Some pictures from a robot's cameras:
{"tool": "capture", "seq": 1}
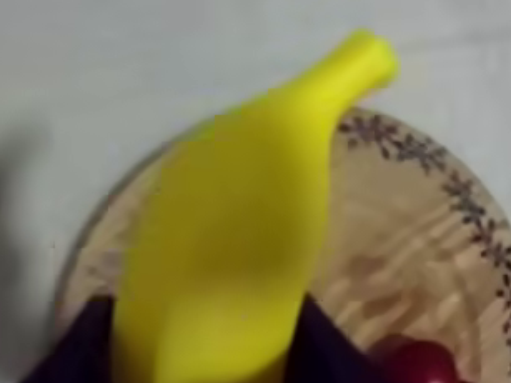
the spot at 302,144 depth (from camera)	10.8 centimeters
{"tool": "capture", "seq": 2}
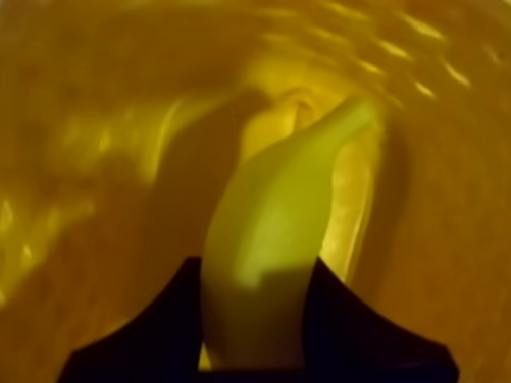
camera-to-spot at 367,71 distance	17.1 centimeters
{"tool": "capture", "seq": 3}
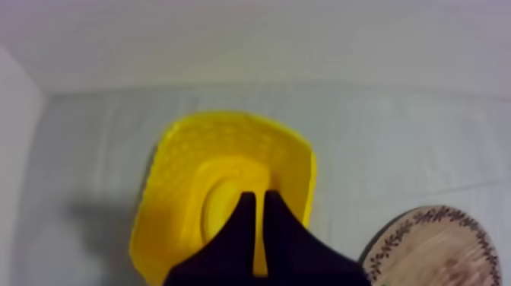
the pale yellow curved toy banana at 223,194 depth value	43.6 centimeters
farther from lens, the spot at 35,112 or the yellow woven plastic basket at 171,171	The spot at 35,112
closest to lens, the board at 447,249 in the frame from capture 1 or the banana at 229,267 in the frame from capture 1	The banana
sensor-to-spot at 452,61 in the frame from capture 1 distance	45.2 centimeters
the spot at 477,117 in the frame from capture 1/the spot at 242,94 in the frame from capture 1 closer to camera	The spot at 242,94 in the frame from capture 1
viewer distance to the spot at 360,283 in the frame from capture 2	20.1 centimeters
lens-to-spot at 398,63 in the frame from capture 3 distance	45.7 centimeters
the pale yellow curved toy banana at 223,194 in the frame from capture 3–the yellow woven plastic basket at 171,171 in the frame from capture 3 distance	9.5 centimeters
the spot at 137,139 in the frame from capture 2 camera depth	17.1 centimeters
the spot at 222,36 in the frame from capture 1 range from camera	39.4 centimeters
